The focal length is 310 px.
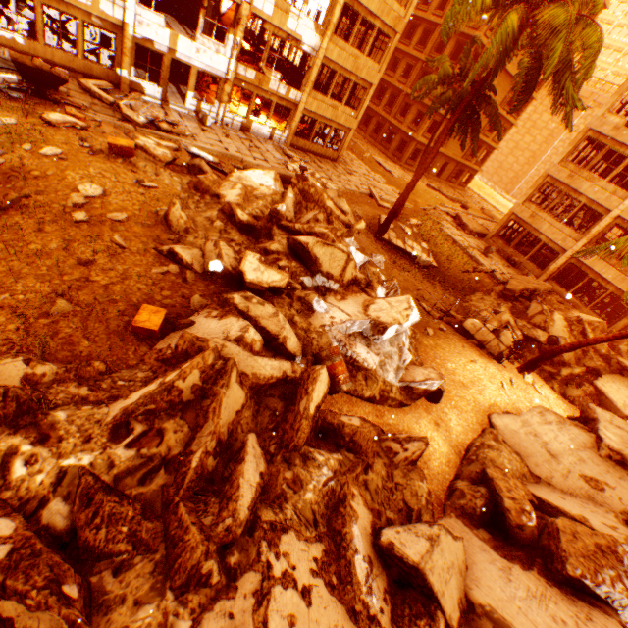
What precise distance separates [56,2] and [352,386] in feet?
65.5

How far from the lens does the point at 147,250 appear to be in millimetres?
6926

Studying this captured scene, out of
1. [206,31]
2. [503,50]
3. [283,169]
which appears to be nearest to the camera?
[503,50]

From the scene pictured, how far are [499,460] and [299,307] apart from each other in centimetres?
577

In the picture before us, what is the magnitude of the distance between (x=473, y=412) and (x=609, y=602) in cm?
447

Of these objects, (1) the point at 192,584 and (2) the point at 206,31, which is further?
(2) the point at 206,31

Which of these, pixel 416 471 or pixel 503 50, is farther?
pixel 503 50

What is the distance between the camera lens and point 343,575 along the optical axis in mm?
3553

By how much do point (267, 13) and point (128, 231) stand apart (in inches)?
668

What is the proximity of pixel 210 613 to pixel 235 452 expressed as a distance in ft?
5.49

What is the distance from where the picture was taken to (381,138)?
3850 centimetres

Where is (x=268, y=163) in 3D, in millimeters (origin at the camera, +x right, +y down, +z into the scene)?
(-2659, -8777, 18297)

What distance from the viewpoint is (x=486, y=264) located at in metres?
20.2

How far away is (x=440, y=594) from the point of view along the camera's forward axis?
13.2 feet

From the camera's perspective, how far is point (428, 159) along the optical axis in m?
14.9

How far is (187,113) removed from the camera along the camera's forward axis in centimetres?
1820

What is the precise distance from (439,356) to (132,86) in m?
19.9

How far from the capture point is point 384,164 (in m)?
33.0

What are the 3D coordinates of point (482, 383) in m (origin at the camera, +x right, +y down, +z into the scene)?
(5.33, 2.19, 9.94)

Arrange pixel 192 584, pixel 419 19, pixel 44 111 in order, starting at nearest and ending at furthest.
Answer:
1. pixel 192 584
2. pixel 44 111
3. pixel 419 19

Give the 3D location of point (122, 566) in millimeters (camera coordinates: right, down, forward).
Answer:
(-1657, 2183, 2713)

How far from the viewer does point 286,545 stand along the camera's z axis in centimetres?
335

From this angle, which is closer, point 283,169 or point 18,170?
point 18,170
